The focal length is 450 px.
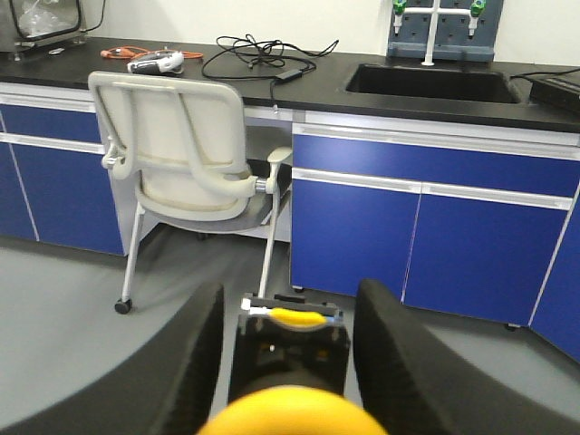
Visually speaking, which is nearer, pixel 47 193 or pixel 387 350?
pixel 387 350

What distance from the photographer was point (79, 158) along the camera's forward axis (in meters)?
1.611

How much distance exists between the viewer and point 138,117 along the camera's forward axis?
3.921 ft

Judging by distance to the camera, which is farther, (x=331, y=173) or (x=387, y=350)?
(x=331, y=173)

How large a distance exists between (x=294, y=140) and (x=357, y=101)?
21.6 cm

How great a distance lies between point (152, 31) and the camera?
201.8 cm

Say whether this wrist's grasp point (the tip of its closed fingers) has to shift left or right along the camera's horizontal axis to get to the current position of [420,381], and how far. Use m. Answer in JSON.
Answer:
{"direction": "right", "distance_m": 0.021}

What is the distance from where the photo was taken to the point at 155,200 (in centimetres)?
140.0

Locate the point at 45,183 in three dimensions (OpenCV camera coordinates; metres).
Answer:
(-0.922, -0.073, 1.712)

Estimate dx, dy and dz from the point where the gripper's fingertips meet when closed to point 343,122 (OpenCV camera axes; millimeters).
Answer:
(154, -260, 1164)

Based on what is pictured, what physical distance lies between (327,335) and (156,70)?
1.536 meters

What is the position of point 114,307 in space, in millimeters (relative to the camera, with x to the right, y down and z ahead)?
(-629, 378, 1626)

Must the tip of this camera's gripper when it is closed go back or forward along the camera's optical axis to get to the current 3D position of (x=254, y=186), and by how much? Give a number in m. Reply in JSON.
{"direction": "forward", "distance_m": 1.156}

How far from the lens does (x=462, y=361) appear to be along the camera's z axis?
0.261ft

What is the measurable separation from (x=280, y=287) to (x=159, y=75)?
883mm

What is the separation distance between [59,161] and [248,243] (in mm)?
815

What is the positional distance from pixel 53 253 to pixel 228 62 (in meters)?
1.111

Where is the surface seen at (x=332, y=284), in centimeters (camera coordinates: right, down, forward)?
(15.2, 28.8, 158.8)

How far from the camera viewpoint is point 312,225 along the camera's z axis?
148.8 centimetres

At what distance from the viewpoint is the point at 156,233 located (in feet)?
6.737

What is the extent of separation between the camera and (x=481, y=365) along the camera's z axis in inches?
55.80

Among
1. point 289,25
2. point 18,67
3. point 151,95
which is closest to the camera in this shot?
point 151,95

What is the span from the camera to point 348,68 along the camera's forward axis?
1630 mm

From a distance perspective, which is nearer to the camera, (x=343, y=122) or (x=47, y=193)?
(x=343, y=122)

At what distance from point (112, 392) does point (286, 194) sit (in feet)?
4.733

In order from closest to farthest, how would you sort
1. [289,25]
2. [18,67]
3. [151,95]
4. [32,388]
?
[151,95], [32,388], [18,67], [289,25]

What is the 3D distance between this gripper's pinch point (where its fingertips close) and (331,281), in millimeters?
1491
